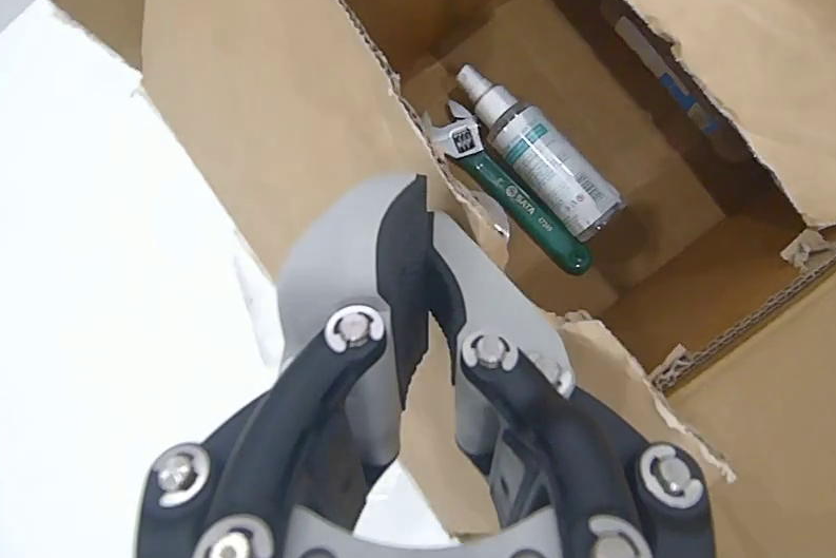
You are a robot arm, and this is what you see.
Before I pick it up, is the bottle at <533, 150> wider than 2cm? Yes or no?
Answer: yes
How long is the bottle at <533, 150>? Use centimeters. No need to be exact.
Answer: 14cm, roughly.
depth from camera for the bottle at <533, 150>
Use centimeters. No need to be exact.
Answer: I'd say 32cm.
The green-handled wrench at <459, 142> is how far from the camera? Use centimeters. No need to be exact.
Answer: Maybe 35cm.
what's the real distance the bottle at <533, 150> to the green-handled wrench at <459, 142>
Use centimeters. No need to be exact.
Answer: Just about 5cm.
